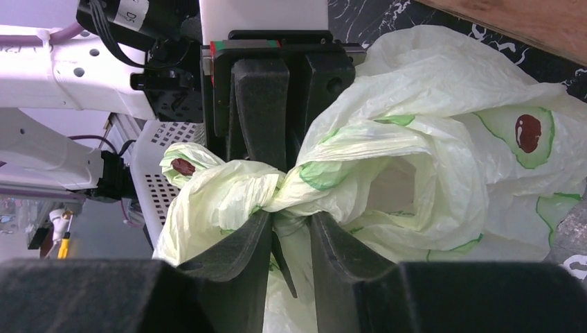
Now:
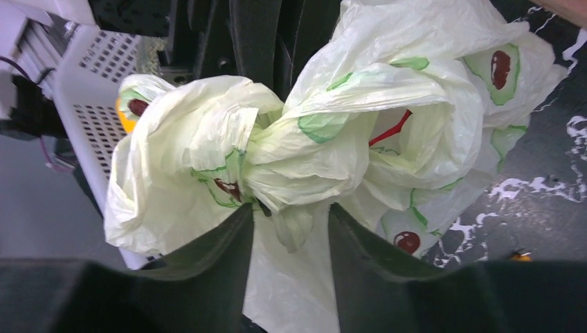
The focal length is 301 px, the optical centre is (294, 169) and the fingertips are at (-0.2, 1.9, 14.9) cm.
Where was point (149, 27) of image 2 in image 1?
[196, 117]
